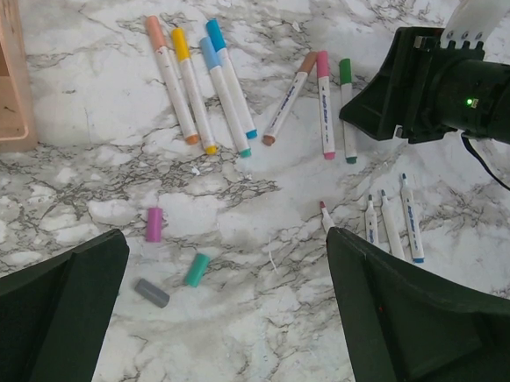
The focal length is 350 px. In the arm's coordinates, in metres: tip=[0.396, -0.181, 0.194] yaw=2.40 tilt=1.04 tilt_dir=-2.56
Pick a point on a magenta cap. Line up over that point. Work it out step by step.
Magenta cap: at (154, 212)
Going straight down, the gripper lands at: (160, 235)
Offset right in the image ≈ -0.006 m
Offset up in the image ≈ 0.020 m
Image right, in the arm's axes = (cos(yaw), sin(yaw)) = (cos(2.40), sin(2.40)) = (-0.737, 0.675)
Image up, in the arm's axes = (-sin(yaw), cos(yaw)) = (-0.675, -0.737)
Move = offset right × image right + offset up × image up = -0.006 × (-0.737, 0.675) + 0.020 × (-0.675, -0.737) = (-0.009, -0.019) m
Target = tip + move = (0.396, -0.181) + (-0.009, -0.019) = (0.387, -0.200) m
Distance to move = √((-0.009)² + (-0.019)²) = 0.021 m
Lined up already (within 0.02 m)? 0.021 ≥ 0.02, so no
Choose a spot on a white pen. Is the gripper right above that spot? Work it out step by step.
White pen: at (211, 59)
Going straight down, the gripper lands at: (160, 235)
Offset right in the image ≈ 0.044 m
Offset up in the image ≈ 0.170 m
Image right, in the arm's axes = (cos(yaw), sin(yaw)) = (cos(2.40), sin(2.40)) = (-0.737, 0.675)
Image up, in the arm's axes = (-sin(yaw), cos(yaw)) = (-0.675, -0.737)
Move = offset right × image right + offset up × image up = 0.044 × (-0.737, 0.675) + 0.170 × (-0.675, -0.737) = (-0.147, -0.096) m
Target = tip + move = (0.396, -0.181) + (-0.147, -0.096) = (0.249, -0.277) m
Distance to move = √((-0.147)² + (-0.096)²) = 0.176 m
Lined up (within 0.02 m)? 0.176 ≥ 0.02, so no
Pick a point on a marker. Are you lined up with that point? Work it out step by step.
Marker: at (297, 85)
Going straight down, the gripper lands at: (160, 235)
Offset right in the image ≈ 0.139 m
Offset up in the image ≈ 0.157 m
Image right, in the arm's axes = (cos(yaw), sin(yaw)) = (cos(2.40), sin(2.40)) = (-0.737, 0.675)
Image up, in the arm's axes = (-sin(yaw), cos(yaw)) = (-0.675, -0.737)
Move = offset right × image right + offset up × image up = 0.139 × (-0.737, 0.675) + 0.157 × (-0.675, -0.737) = (-0.208, -0.022) m
Target = tip + move = (0.396, -0.181) + (-0.208, -0.022) = (0.188, -0.203) m
Distance to move = √((-0.208)² + (-0.022)²) = 0.209 m
Lined up (within 0.02 m)? 0.209 ≥ 0.02, so no
